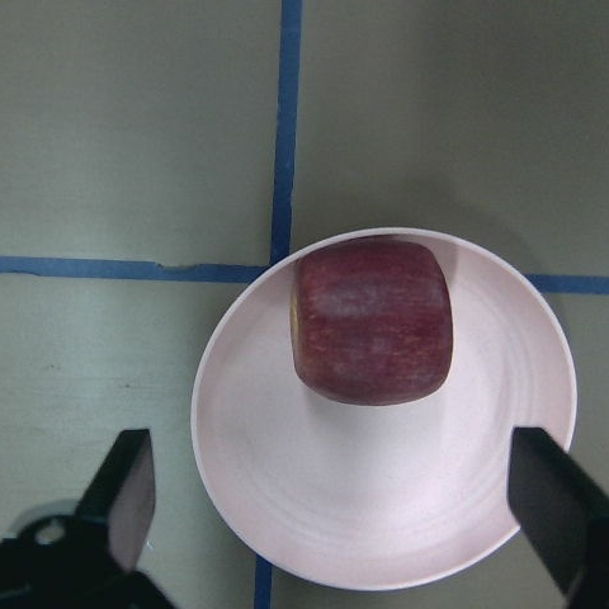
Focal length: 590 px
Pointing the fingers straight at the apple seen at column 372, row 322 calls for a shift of 2.0 cm right and 1.5 cm up.
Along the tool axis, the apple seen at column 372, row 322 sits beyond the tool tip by 7.9 cm.
